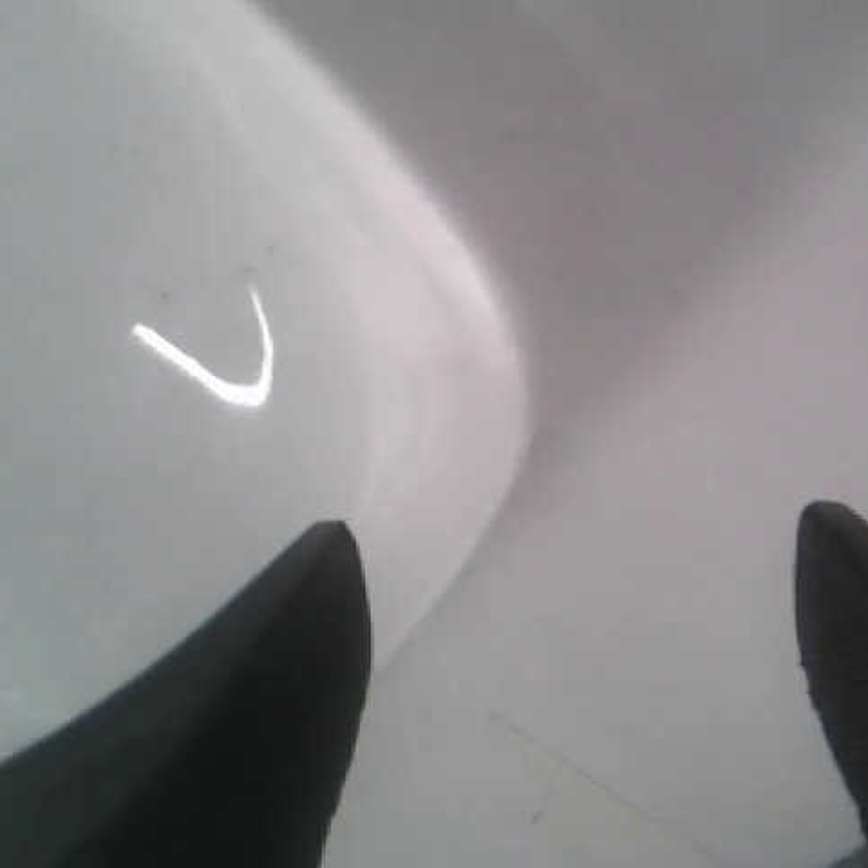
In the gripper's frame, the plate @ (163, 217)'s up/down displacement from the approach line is 4.4 cm up.
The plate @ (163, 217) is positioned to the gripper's left.
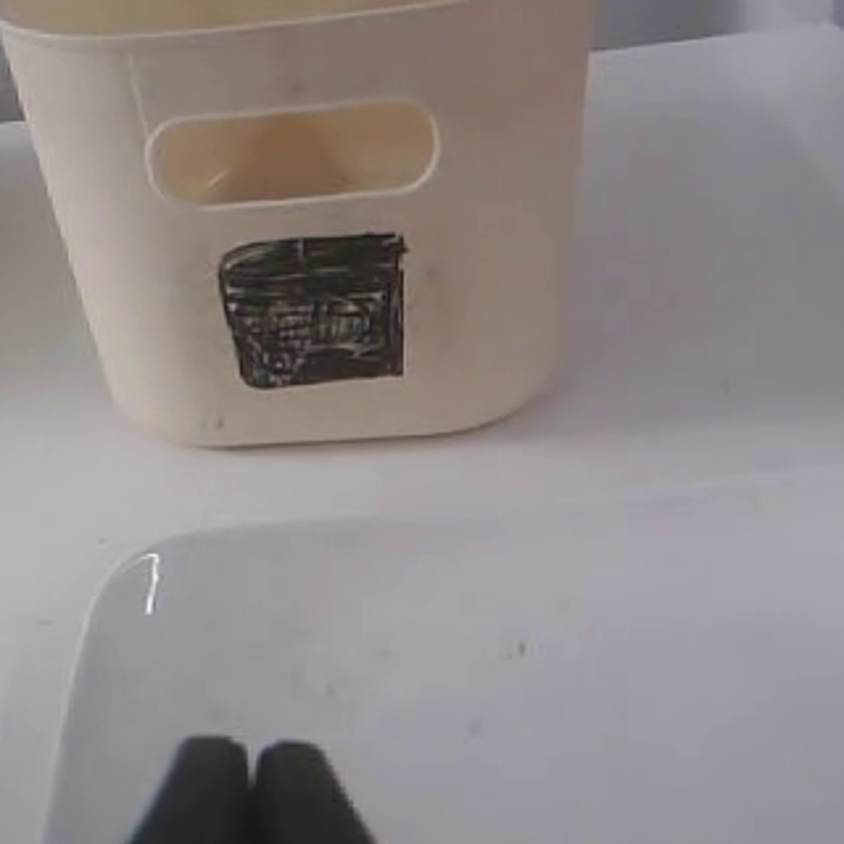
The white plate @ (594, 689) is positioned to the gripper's right.
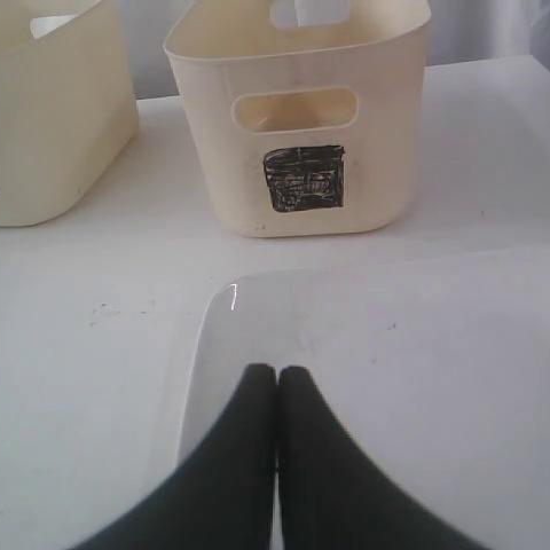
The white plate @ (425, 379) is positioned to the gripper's right.
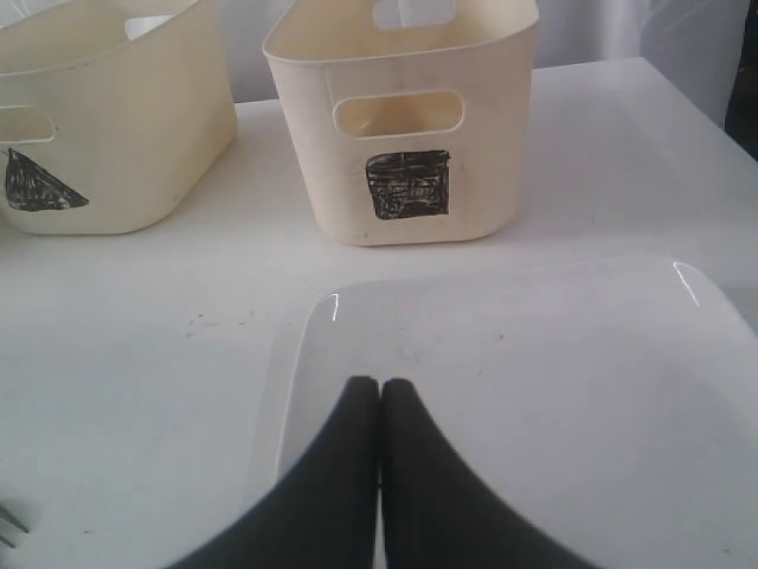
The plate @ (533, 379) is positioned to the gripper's right.
